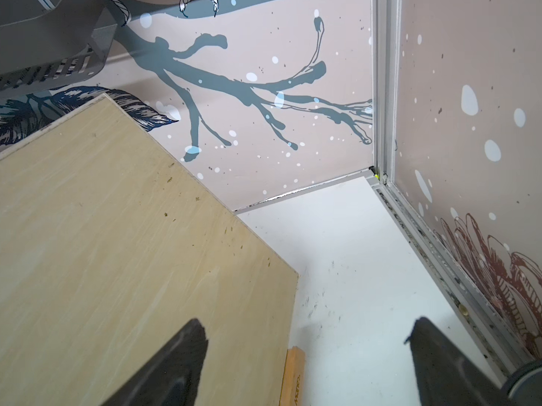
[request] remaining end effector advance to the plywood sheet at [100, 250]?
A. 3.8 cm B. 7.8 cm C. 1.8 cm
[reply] B.
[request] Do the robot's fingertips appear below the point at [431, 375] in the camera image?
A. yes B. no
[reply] B.
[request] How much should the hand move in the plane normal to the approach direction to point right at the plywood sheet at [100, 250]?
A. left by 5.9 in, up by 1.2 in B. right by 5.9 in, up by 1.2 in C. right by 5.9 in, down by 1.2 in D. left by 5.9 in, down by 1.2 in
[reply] D.
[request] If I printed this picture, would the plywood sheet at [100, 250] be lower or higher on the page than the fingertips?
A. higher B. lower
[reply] A.
